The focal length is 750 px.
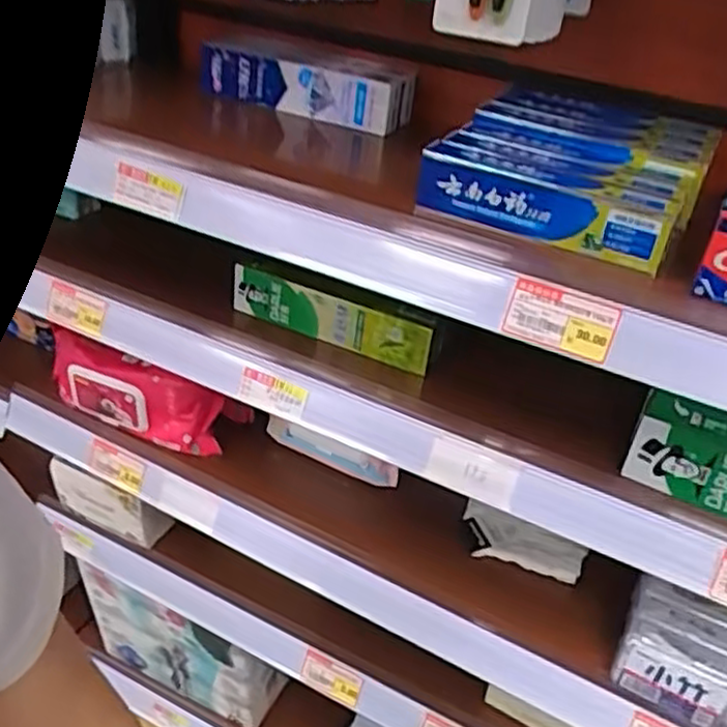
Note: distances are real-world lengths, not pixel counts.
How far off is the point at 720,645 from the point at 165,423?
1.760ft

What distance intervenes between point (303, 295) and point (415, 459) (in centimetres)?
17.5

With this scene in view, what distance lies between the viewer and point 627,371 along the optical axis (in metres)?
0.46

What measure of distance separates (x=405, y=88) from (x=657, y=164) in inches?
9.34

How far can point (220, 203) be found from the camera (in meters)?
0.55

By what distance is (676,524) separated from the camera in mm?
526

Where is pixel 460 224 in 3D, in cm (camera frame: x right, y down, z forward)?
(7.0, -10.0, 53.8)

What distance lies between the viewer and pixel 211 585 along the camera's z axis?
846 mm

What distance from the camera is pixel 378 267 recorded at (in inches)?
20.60

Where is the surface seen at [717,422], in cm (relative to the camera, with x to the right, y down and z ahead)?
(24.0, 4.0, 50.7)

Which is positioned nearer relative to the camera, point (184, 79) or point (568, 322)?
point (568, 322)

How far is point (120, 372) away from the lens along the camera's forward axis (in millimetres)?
744

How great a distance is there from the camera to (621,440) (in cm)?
60.7

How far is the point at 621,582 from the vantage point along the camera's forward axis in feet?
2.25

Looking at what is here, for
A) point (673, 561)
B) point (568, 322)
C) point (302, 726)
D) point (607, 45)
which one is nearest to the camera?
point (568, 322)

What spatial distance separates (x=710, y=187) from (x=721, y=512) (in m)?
0.29

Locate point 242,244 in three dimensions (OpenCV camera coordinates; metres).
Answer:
(-0.090, -0.088, 0.555)

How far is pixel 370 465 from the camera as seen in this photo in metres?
0.76

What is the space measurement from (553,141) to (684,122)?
12.9cm

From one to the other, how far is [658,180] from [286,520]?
1.434 ft

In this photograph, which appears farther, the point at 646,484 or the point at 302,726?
the point at 302,726

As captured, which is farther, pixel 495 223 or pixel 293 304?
pixel 293 304

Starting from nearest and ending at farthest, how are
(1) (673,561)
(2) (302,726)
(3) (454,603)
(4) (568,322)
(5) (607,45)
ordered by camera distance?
(4) (568,322), (1) (673,561), (5) (607,45), (3) (454,603), (2) (302,726)
